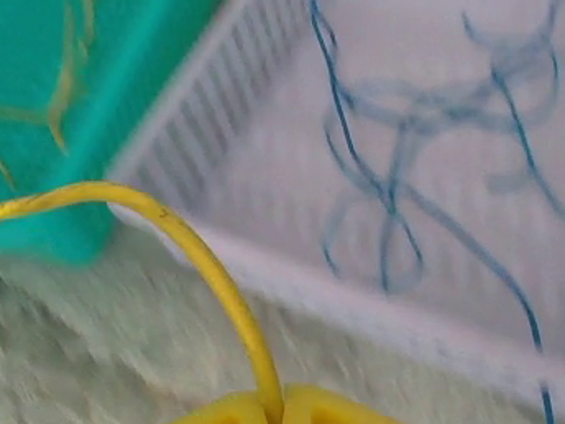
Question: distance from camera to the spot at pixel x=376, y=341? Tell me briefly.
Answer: I'd estimate 32.8 cm.

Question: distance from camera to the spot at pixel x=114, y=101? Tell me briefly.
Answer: I'd estimate 31.0 cm.

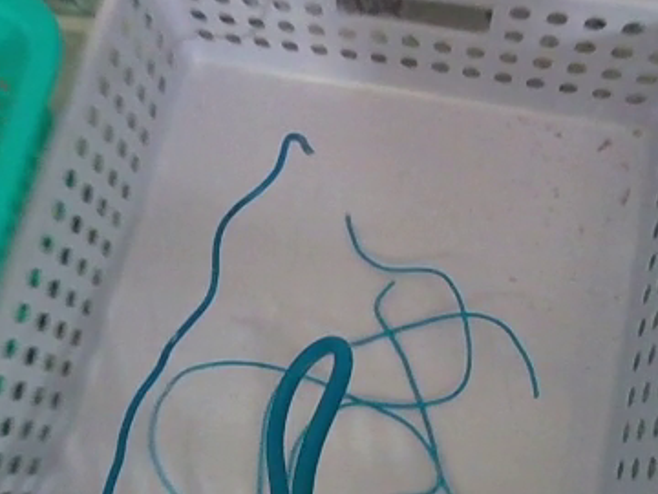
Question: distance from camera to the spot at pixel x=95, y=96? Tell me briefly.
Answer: I'd estimate 29.9 cm.

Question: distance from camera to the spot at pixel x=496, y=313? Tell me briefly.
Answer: I'd estimate 32.4 cm.

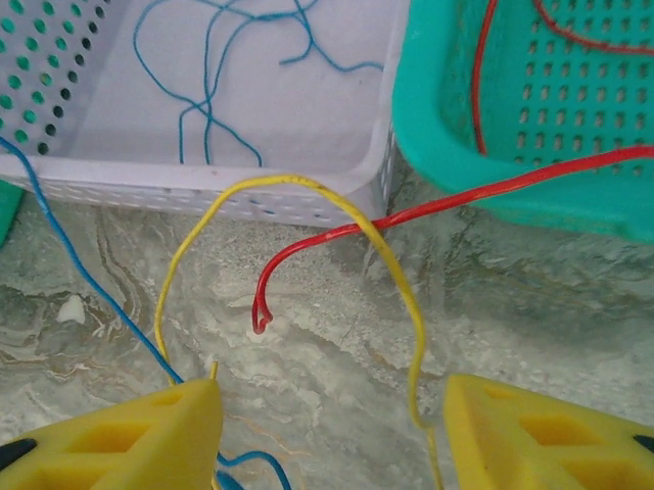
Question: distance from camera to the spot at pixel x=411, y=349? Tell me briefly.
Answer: I'd estimate 19.7 cm.

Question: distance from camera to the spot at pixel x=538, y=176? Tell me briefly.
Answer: I'd estimate 9.8 cm.

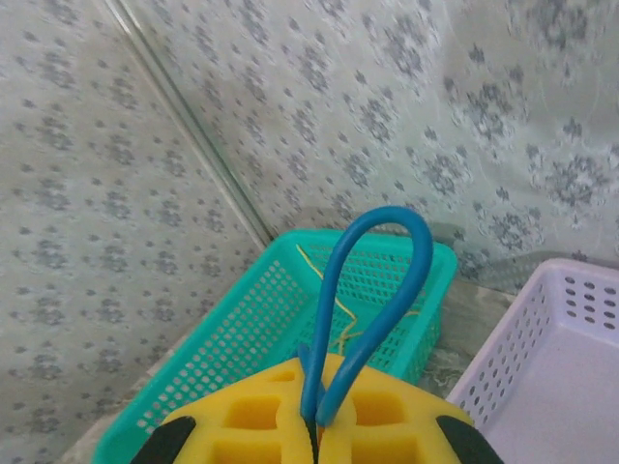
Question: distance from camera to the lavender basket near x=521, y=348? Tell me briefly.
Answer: I'd estimate 33.8 cm.

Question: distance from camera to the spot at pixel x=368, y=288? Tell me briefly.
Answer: I'd estimate 48.2 cm.

